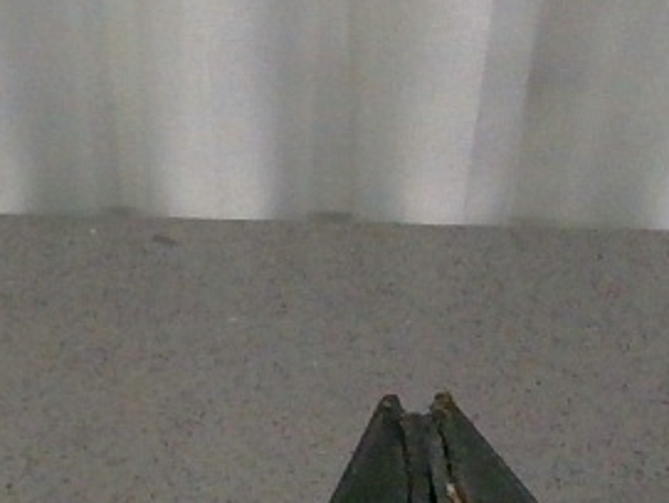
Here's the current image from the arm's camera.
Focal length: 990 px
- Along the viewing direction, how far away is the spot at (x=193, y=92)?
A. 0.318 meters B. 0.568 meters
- B. 0.568 meters
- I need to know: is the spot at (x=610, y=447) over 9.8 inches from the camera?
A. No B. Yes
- B. Yes
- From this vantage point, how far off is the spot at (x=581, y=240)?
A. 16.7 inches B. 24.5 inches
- B. 24.5 inches
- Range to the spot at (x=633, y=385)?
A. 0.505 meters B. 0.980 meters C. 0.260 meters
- A. 0.505 meters
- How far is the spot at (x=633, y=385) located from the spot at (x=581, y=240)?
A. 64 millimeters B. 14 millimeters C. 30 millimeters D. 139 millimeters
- D. 139 millimeters
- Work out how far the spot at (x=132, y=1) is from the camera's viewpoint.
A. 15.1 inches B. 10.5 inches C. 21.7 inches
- C. 21.7 inches
